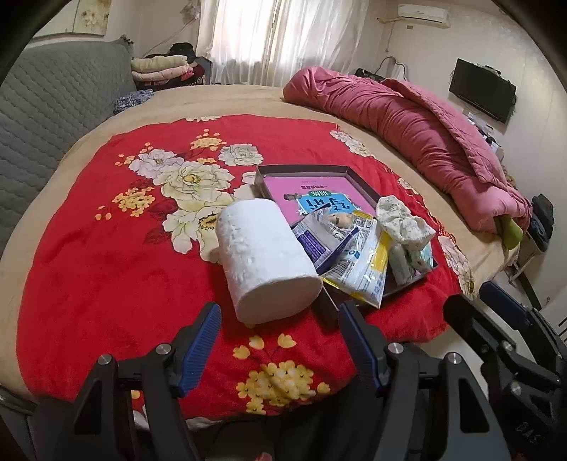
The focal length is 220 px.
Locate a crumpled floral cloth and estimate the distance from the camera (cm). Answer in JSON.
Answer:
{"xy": [404, 220], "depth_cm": 24.0}

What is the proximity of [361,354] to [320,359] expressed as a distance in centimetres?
15.2

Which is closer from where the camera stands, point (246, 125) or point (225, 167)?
point (225, 167)

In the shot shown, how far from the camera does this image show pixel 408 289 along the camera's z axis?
0.277 meters

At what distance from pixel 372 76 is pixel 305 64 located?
1088 millimetres

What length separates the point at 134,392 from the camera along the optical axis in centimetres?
15.6

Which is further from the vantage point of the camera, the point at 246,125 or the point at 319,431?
the point at 246,125

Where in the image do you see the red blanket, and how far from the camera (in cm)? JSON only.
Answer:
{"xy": [106, 266], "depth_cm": 23.5}

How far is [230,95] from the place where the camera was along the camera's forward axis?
41.09 inches

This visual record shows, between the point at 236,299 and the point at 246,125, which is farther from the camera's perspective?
the point at 246,125

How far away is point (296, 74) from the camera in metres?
0.948

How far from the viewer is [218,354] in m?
0.201

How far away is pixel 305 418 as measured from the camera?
0.792 ft

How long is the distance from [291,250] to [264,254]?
0.029m

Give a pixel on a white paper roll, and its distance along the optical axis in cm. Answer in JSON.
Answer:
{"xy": [266, 262], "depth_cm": 19.6}

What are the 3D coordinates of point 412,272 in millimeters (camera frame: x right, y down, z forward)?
(187, 36, 269)

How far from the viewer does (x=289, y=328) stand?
0.769 ft

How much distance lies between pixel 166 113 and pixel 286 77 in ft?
7.642

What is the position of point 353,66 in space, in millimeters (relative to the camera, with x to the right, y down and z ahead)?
(1087, -2747, 2305)

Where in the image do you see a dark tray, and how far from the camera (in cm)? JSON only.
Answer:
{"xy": [319, 169], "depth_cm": 44.9}

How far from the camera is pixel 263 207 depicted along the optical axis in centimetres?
25.6
